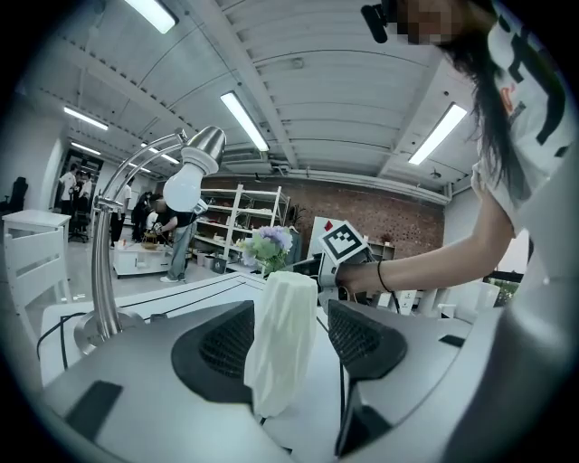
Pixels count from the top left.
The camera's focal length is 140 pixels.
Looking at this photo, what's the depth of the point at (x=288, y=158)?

8.7 ft

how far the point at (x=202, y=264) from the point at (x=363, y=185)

12.6 ft

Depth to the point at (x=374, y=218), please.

8.9 ft

